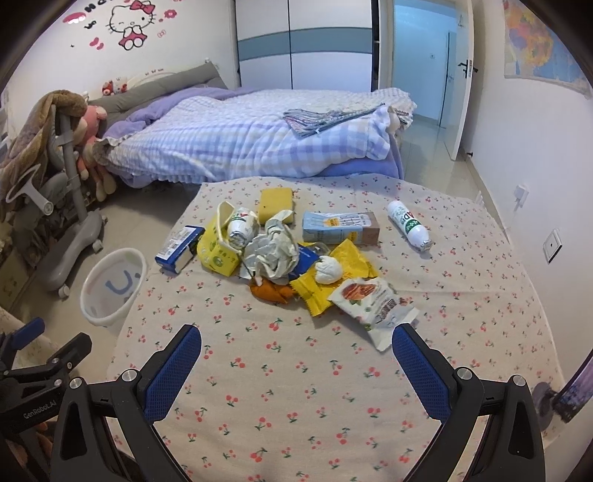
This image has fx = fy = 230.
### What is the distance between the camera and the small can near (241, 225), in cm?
31.5cm.

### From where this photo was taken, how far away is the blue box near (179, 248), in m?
0.338m.

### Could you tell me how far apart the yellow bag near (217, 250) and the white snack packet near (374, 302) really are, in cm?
21.5cm.

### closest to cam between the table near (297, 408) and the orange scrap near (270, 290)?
The table.

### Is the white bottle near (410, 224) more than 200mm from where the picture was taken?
Yes.

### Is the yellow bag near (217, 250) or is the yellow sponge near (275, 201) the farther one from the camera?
The yellow sponge.

